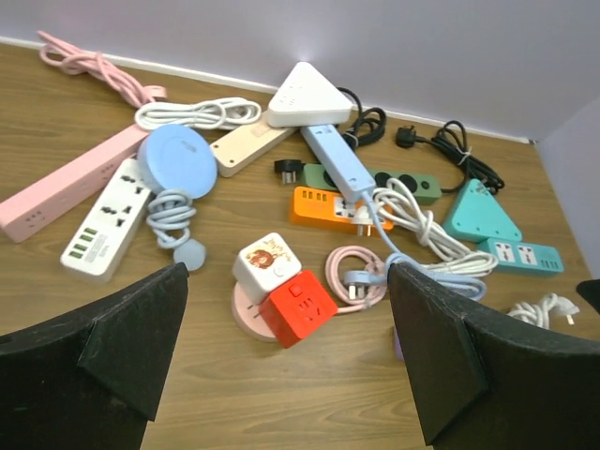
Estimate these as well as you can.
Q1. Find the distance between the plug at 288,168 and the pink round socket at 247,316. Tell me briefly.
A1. roughly 22.9 cm

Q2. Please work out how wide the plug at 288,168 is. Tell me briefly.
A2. Around 3.8 cm across.

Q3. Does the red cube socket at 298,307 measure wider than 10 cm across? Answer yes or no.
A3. No.

